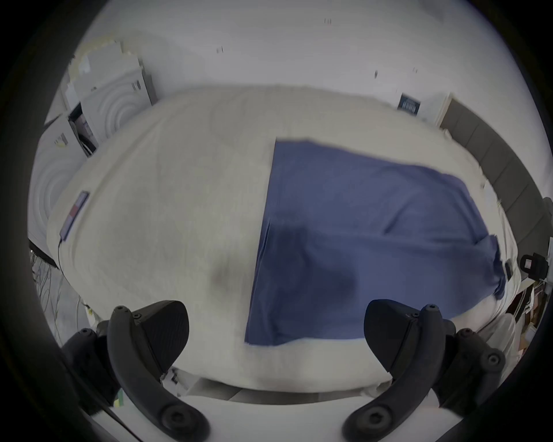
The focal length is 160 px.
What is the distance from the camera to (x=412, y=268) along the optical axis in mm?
183

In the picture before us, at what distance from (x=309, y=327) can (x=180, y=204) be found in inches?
10.03

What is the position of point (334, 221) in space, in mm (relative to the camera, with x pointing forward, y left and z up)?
(223, -82, 0)

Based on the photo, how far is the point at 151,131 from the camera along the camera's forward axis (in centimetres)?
39.5

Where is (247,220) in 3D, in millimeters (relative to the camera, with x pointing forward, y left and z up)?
(222, 41, 2)

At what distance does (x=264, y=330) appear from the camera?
0.15 metres

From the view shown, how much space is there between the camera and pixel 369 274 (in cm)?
18.2

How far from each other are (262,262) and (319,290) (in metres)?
0.07

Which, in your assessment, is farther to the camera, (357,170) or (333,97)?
(333,97)

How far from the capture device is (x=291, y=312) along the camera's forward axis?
160mm

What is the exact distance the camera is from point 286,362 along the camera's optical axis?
0.430 feet

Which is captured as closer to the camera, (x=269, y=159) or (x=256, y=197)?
(x=256, y=197)

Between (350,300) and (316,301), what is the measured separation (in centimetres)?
4.3

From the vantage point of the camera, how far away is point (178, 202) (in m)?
0.24

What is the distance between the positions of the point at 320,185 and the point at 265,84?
99.8 cm

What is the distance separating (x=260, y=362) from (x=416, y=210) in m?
0.35

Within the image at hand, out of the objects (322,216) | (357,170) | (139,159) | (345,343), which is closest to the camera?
(345,343)

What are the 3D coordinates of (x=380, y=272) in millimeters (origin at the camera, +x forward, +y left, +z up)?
(183, -138, -68)

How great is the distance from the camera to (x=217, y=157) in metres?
0.30

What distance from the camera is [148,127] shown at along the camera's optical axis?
1.401 ft

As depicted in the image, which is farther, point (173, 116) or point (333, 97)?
point (333, 97)

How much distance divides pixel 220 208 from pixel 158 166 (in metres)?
0.22

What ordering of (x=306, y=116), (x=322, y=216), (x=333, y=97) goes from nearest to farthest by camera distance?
(x=322, y=216), (x=306, y=116), (x=333, y=97)
